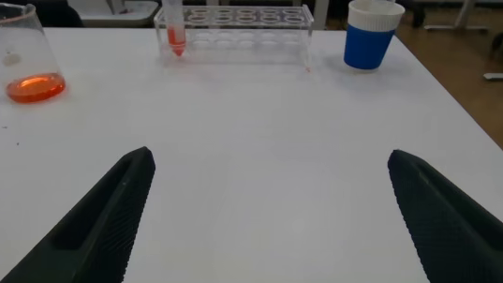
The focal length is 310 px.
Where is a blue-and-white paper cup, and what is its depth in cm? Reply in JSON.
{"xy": [375, 14], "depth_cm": 41.5}
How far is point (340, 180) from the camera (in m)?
0.318
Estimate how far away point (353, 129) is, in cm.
38.0
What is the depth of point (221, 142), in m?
0.358
